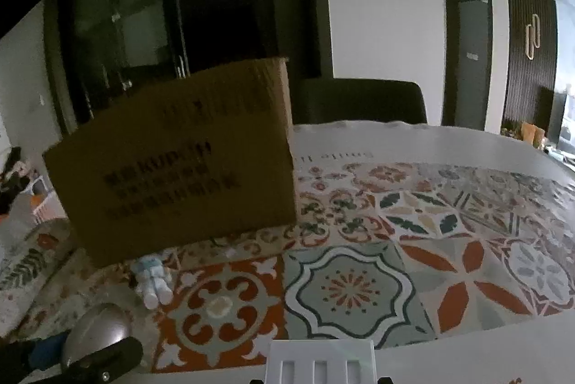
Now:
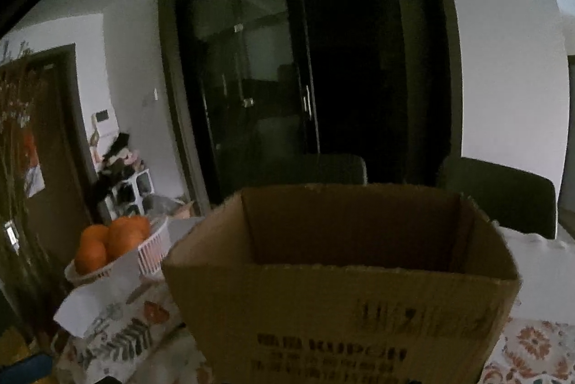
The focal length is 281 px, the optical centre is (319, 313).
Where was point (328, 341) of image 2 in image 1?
[150, 157]
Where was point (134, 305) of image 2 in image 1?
[31, 240]
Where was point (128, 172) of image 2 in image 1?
[23, 183]
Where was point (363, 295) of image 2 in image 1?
[164, 107]
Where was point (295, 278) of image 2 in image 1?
[120, 115]
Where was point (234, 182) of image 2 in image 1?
hidden
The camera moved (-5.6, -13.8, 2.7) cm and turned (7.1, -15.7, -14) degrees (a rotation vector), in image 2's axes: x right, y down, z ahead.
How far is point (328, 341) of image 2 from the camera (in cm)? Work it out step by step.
Match in image 1: (150, 157)
Lens distortion: too large to triangulate
Estimated depth ~ 18.3 cm
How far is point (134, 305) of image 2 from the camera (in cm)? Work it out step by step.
Match in image 1: (31, 240)
Lens distortion: too large to triangulate
Estimated depth ~ 29.2 cm
